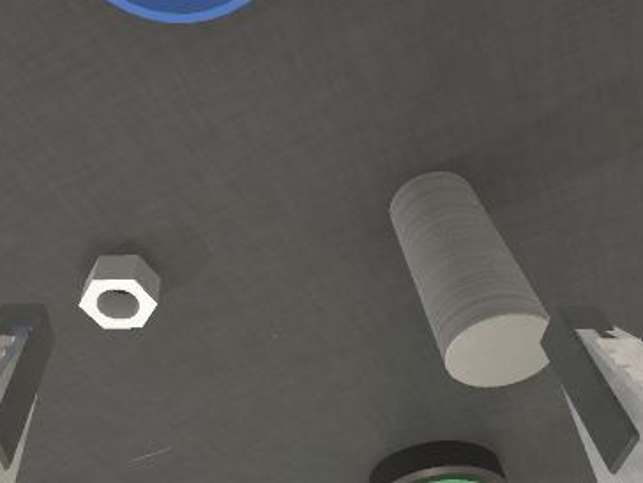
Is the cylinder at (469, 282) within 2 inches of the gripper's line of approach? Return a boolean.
False
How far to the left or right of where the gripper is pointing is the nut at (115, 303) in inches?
2.9 inches left.
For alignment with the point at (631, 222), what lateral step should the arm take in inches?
6.6 inches right.
